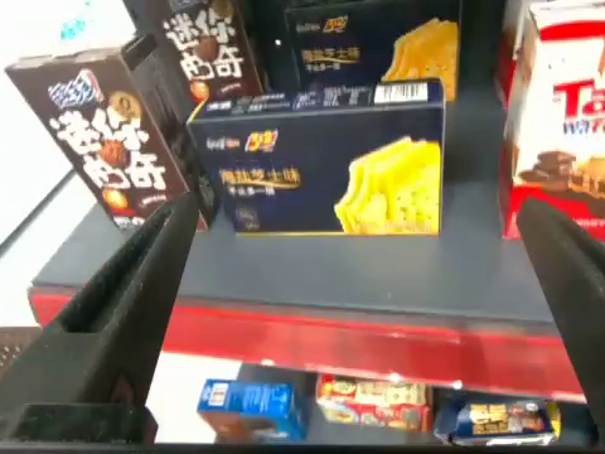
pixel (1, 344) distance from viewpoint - 36.2 centimetres
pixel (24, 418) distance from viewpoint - 6.2 centimetres
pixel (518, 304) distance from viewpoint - 24.3 centimetres
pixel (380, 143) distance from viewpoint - 24.5 centimetres
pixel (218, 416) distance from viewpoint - 57.0 centimetres
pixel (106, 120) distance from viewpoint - 27.8 centimetres
